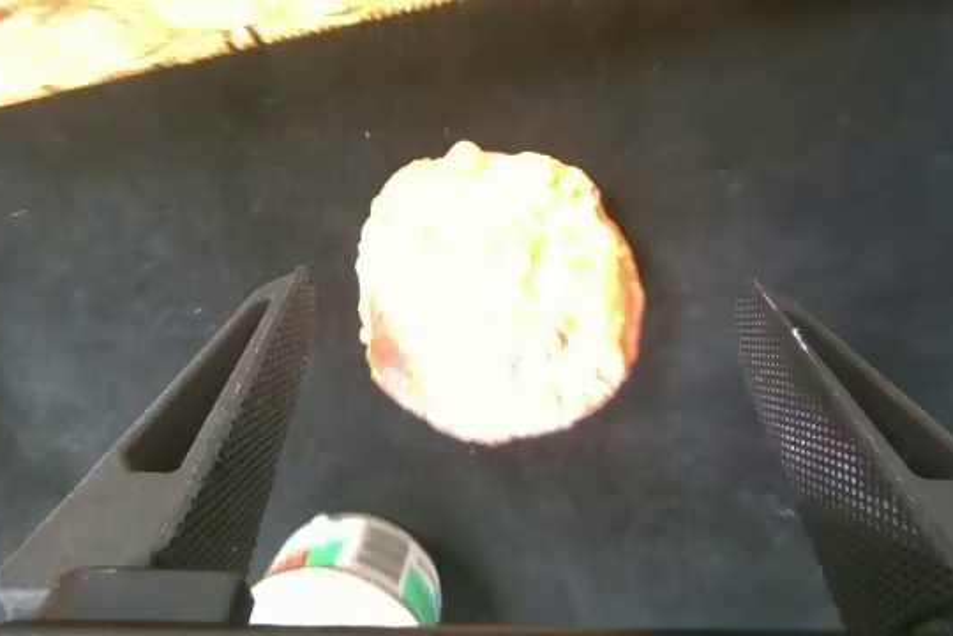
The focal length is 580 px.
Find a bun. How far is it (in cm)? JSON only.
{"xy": [498, 292], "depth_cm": 12.5}
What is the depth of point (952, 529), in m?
0.070
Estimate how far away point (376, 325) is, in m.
0.136
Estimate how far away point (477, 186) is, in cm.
13.3
